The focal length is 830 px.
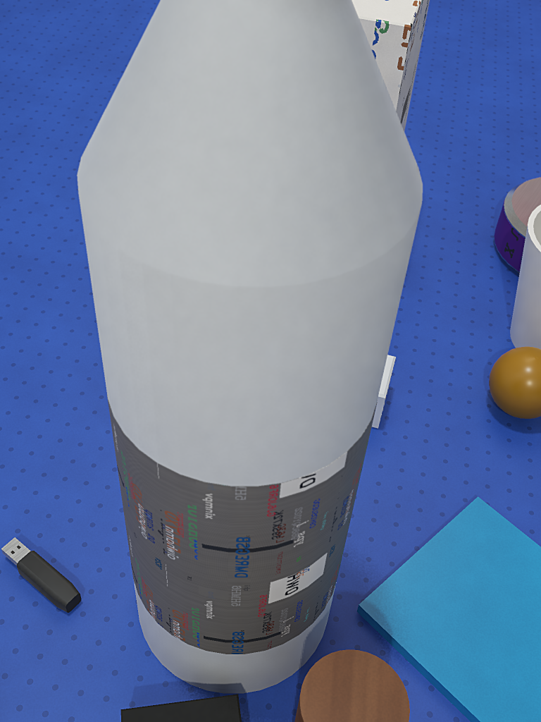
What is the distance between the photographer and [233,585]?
283 millimetres

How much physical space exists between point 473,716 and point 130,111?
0.285 metres

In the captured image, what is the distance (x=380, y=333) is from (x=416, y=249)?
0.357 metres

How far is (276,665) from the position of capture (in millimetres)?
341

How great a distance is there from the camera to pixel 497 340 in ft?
1.663

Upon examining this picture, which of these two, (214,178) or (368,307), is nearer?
(214,178)

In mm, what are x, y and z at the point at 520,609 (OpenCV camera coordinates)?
(115, 114, 379)

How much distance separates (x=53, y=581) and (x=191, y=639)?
8.6cm

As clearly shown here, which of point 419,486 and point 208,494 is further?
point 419,486

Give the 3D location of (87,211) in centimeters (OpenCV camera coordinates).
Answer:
(-4.4, -3.6, 19.7)

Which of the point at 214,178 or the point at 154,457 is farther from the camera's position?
the point at 154,457

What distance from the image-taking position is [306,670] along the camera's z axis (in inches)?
14.22

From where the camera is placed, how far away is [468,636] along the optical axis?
369mm

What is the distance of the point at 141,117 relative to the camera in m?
0.181

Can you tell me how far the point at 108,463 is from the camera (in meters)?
0.430

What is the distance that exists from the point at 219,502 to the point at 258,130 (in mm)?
117

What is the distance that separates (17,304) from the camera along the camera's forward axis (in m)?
0.507
